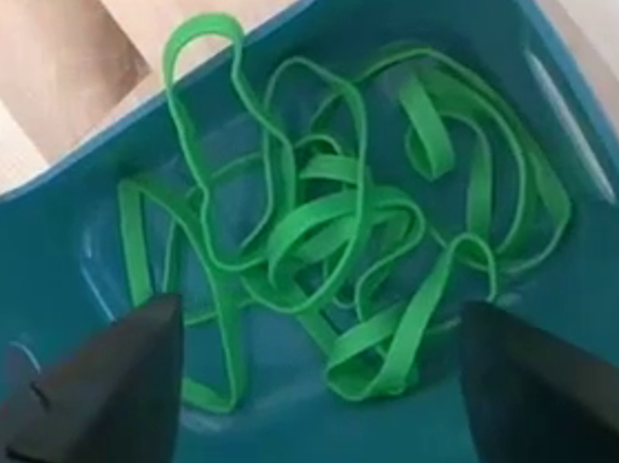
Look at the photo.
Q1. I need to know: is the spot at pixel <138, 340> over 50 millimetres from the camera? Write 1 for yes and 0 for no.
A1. 1

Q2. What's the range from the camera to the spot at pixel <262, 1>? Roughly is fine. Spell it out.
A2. one hundred ninety millimetres

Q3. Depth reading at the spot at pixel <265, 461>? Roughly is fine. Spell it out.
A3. one hundred ninety-three millimetres

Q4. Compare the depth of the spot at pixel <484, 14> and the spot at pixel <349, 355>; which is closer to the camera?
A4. the spot at pixel <484, 14>

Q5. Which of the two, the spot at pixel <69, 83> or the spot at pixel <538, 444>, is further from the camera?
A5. the spot at pixel <69, 83>

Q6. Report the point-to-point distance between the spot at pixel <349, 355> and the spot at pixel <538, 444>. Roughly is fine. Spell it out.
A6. one hundred two millimetres

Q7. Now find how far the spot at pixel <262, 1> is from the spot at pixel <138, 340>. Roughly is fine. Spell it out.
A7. one hundred twenty-nine millimetres

